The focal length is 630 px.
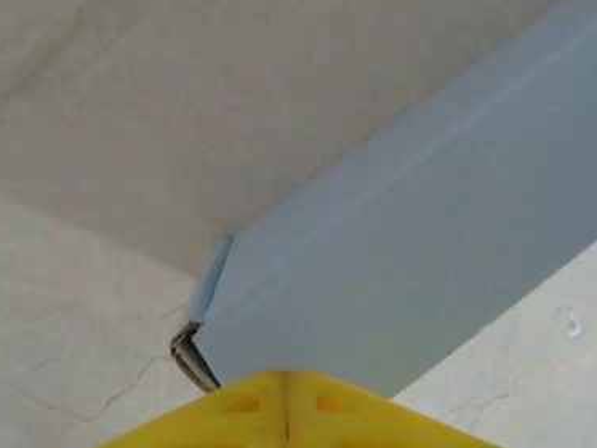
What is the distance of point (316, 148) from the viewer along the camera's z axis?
0.24m

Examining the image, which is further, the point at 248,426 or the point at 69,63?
the point at 69,63

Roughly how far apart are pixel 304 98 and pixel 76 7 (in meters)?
0.10

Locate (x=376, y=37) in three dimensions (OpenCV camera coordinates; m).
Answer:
(0.031, -0.073, 0.240)

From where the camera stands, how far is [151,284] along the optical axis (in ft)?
0.80

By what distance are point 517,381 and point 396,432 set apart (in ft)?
0.65

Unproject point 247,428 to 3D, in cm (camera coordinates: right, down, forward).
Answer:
(-0.6, 2.4, 7.5)

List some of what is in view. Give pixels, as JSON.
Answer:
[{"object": "box", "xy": [500, 199]}]

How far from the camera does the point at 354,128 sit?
0.24m

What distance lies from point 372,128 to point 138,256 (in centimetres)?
10.3

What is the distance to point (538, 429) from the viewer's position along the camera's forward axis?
0.835 feet

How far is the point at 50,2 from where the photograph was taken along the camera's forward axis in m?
0.23

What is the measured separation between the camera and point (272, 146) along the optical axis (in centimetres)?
24.2

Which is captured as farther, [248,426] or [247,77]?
[247,77]

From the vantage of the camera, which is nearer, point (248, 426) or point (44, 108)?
point (248, 426)

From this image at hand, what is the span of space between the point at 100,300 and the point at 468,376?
0.14 metres

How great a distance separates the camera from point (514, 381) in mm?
253

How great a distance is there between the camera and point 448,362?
25.1cm
